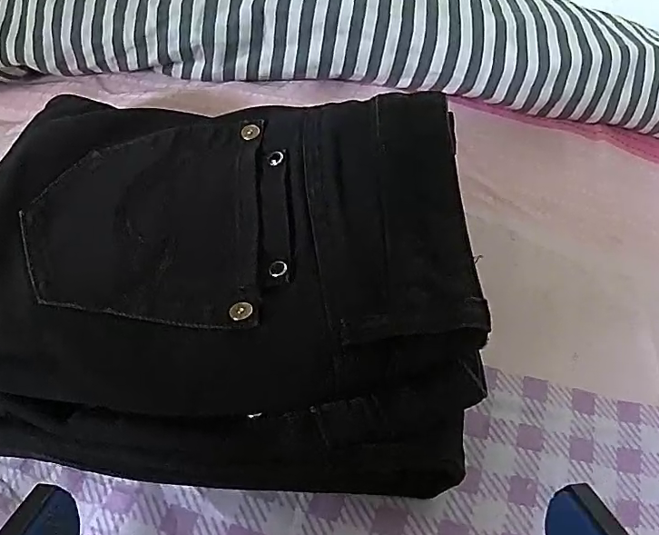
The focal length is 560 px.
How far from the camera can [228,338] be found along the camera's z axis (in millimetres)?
215

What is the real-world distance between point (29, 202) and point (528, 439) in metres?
0.263

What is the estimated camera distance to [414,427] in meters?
0.200

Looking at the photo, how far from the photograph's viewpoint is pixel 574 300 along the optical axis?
11.59 inches

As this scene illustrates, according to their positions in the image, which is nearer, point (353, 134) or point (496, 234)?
point (353, 134)

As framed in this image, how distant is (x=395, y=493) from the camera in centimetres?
19.8

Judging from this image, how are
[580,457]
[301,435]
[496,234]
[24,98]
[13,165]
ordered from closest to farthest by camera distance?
[301,435] < [580,457] < [13,165] < [496,234] < [24,98]

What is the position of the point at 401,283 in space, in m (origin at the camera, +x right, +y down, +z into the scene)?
(0.029, 0.006, 0.225)

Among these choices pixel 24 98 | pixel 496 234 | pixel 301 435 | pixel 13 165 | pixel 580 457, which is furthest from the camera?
pixel 24 98

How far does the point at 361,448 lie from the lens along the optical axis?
19.3 centimetres

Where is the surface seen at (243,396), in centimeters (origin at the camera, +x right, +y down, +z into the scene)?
(-3.1, 4.7, 19.9)

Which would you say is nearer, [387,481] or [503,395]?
[387,481]

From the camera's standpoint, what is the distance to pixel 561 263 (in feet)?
1.034

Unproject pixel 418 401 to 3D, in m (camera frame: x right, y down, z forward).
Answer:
(0.033, 0.049, 0.203)

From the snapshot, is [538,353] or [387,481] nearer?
[387,481]

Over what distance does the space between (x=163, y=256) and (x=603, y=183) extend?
0.325m

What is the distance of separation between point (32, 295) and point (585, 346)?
0.879 feet

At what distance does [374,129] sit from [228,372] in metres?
0.144

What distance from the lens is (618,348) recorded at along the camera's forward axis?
27.2cm

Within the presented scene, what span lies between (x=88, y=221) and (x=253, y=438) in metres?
0.133

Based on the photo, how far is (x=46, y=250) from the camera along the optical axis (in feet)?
0.761

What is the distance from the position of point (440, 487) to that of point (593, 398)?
0.331 feet

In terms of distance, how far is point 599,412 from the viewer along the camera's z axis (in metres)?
0.240
